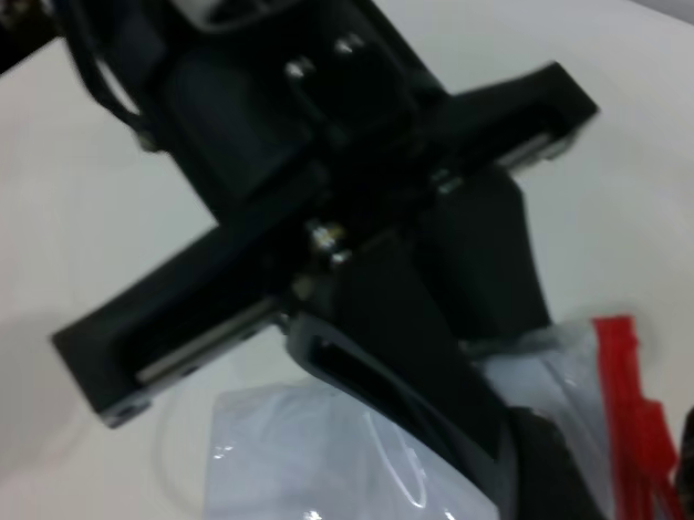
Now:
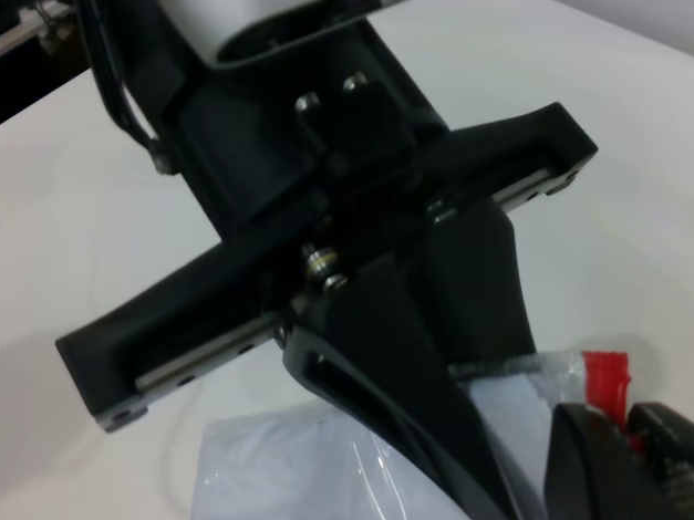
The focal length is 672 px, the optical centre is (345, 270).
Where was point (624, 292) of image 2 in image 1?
[612, 259]
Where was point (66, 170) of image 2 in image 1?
[36, 152]
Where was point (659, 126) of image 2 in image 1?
[641, 90]
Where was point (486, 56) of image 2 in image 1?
[465, 23]
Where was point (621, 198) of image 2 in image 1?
[606, 164]
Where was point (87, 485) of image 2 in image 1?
[76, 472]
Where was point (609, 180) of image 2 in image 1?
[593, 147]
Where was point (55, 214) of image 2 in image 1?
[27, 197]
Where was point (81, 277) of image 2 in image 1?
[57, 261]
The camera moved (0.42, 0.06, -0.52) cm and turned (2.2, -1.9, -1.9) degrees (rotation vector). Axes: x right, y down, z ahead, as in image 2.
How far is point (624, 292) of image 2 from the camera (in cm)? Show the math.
In image 1: (612, 259)
Lens distortion: small
Without the rotation = (612, 259) rotated by (-2.2, 1.9, 1.9) degrees = (638, 294)
Disparity in x = 638 - 624 = 14 px
Pixels from centre = 638 - 345 = 293 px
Depth = (focal length * move right - pixels from centre * move ahead) / disparity = (672 * 0.42 - 293 * (-0.52)) / 14 = (282.24 - (-152.36)) / 14 = 434.6 / 14 = 31.0 cm
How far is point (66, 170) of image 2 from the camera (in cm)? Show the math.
In image 1: (36, 152)
Lens distortion: small
Without the rotation = (36, 152) rotated by (-2.2, 1.9, 1.9) degrees = (68, 170)
Disparity in x = 68 - 66 = 2 px, too small to triangulate
Estimated depth ~ 53.7 cm
